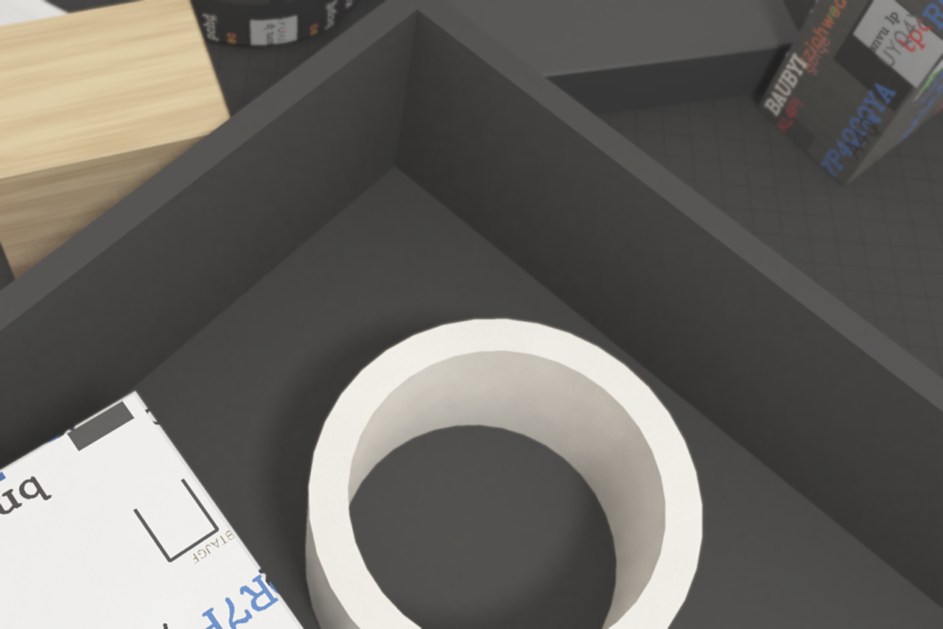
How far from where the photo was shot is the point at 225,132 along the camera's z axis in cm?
28.8

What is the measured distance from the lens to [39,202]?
0.305m

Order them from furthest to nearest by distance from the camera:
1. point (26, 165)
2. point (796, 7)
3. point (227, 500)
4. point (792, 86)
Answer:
point (796, 7)
point (792, 86)
point (227, 500)
point (26, 165)

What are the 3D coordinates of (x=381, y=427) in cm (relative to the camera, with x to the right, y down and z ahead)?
(-2.3, 2.9, 30.6)

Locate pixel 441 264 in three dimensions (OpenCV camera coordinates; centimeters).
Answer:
(-0.9, -1.5, 36.3)

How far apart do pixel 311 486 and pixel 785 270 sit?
4.97 inches

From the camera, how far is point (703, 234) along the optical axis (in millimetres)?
296

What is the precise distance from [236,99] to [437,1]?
97 millimetres

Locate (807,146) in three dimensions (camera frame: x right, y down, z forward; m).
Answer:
(0.115, -0.057, 0.406)

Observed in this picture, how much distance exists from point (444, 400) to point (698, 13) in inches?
6.60

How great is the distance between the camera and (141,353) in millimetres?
320

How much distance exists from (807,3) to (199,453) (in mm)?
279

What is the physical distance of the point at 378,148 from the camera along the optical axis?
0.357 metres

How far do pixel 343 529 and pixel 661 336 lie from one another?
0.116 meters

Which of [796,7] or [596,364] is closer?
[596,364]

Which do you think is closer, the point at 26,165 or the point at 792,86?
the point at 26,165

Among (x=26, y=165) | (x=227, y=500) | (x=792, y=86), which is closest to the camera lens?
(x=26, y=165)

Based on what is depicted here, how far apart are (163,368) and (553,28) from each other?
16.5 centimetres

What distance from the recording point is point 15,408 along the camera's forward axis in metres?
0.284

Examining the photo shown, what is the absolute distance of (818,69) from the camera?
0.383m

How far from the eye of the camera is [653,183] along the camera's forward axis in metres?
0.299

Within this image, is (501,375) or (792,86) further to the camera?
(792,86)

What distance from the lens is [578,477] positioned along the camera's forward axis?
33.6cm
